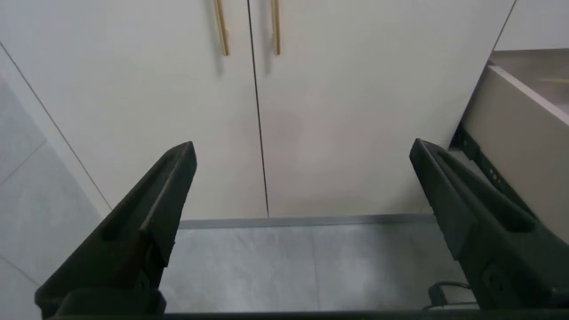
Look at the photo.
Distance between pixel (x=161, y=13) and pixel (x=504, y=142) please
(A) 60 centimeters
(B) 34 centimeters
Answer: (A) 60 centimeters
Distance between pixel (x=233, y=68) and pixel (x=362, y=39) please
(A) 60 centimeters
(B) 22 centimeters
(C) 36 centimeters
Answer: (B) 22 centimeters
Distance between pixel (x=127, y=89) and pixel (x=247, y=160) please
(A) 6 centimeters
(B) 13 centimeters
(C) 26 centimeters
Answer: (C) 26 centimeters
How much distance separates the camera from pixel (x=43, y=266)?
(A) 468 centimeters
(B) 232 centimeters
(C) 115 centimeters
(D) 57 centimeters
Answer: (D) 57 centimeters
